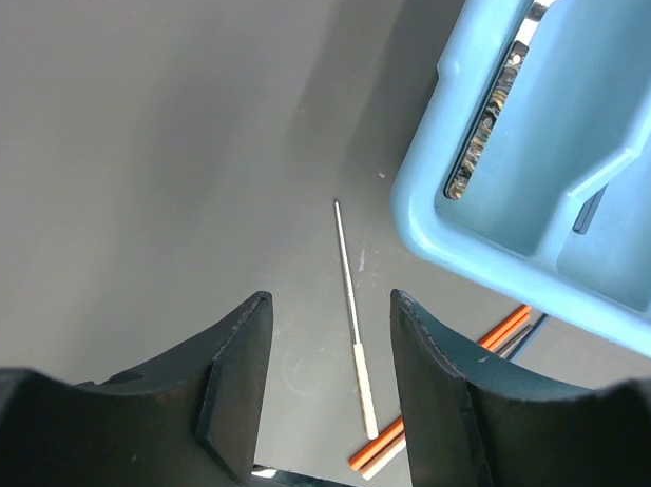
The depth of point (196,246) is 10.1 inches.
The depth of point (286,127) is 10.1 inches.
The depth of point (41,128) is 8.7 inches.
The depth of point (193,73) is 9.3 inches.
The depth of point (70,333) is 9.7 inches.
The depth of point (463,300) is 12.6 inches.
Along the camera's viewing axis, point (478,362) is 3.2 inches out.
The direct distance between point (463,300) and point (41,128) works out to 11.8 inches.
